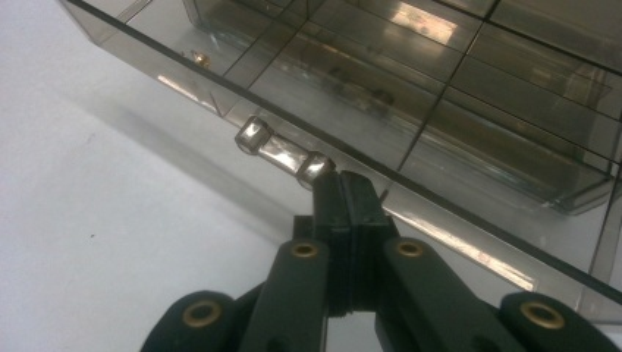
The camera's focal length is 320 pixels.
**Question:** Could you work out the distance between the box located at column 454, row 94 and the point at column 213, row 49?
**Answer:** About 14.5 cm apart.

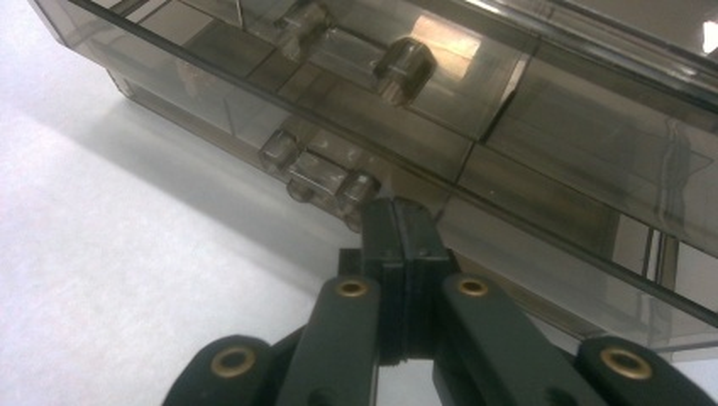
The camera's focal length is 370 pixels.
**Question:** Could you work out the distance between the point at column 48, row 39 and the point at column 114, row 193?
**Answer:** About 10.5 cm apart.

